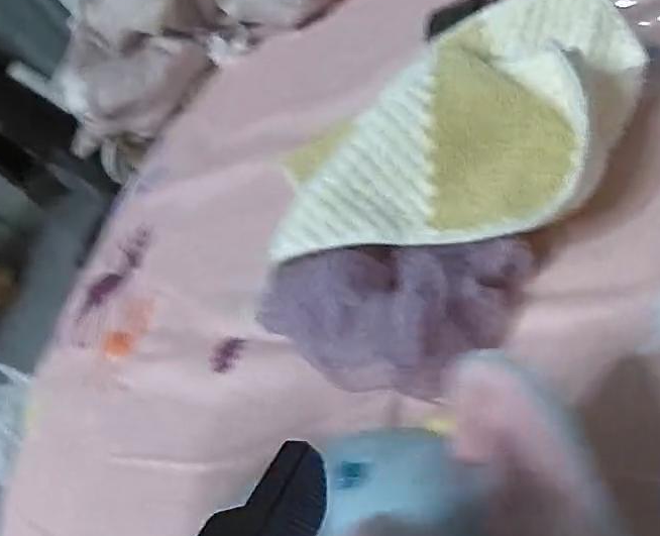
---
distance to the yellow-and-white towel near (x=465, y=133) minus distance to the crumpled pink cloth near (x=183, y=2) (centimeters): -35
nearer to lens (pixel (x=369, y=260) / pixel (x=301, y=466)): pixel (x=301, y=466)
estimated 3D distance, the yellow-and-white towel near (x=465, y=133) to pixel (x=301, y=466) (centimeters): 16
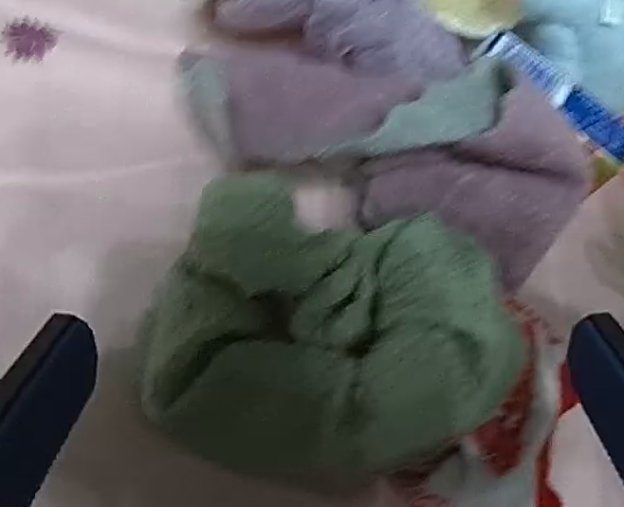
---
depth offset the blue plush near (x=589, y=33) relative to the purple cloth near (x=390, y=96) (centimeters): 4
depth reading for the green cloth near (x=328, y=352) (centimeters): 14
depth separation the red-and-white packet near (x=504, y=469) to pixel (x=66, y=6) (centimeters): 7
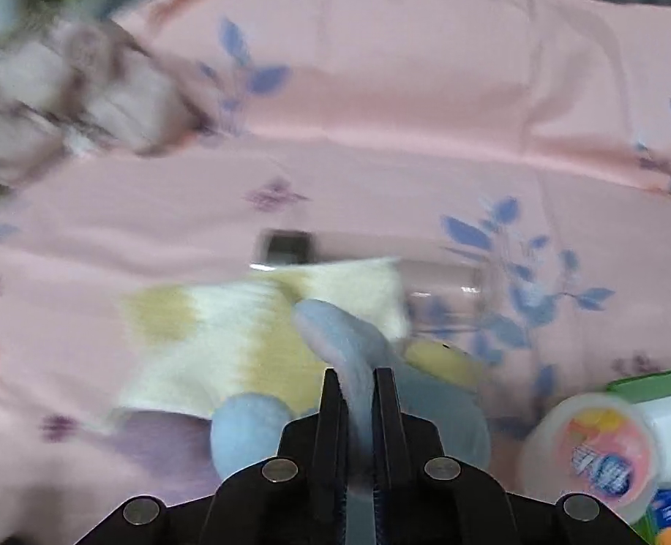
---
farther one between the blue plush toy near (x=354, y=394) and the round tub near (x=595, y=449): round tub
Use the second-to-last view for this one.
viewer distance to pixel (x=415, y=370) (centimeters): 13
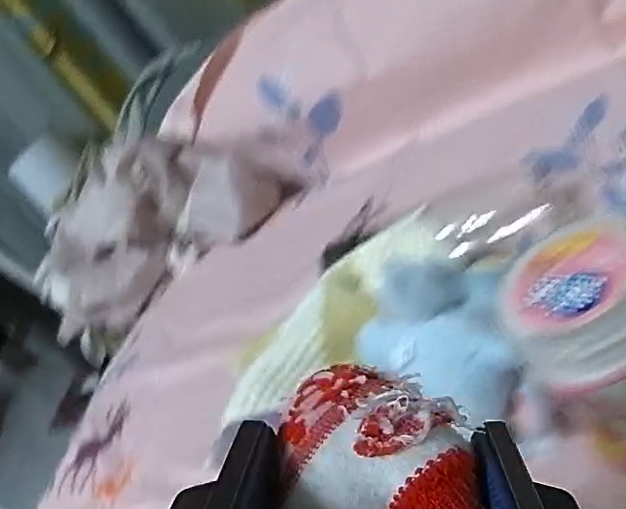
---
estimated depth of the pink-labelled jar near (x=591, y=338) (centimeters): 17
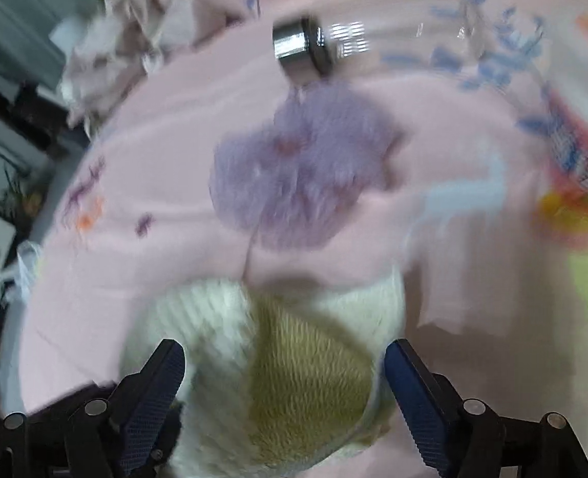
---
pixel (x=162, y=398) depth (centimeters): 8
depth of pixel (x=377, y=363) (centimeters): 12
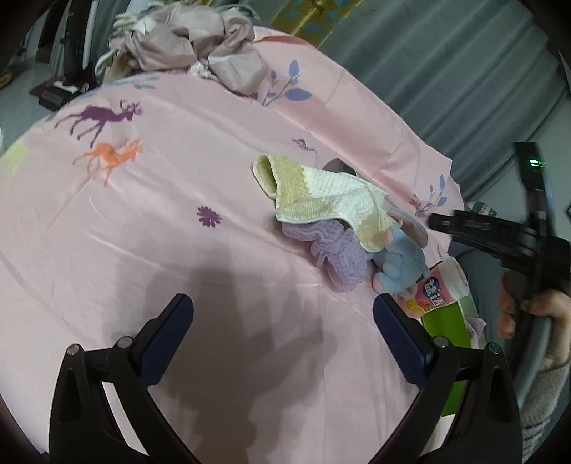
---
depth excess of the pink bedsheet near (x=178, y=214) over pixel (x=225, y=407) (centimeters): 7
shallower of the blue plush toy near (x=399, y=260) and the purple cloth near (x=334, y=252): purple cloth
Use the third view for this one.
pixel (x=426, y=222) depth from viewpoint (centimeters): 41
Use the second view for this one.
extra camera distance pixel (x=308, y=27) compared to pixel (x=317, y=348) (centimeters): 4
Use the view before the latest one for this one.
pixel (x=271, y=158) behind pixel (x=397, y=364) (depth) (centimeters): 7
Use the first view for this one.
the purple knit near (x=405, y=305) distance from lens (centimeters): 21
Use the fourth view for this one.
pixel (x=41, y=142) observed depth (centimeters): 120
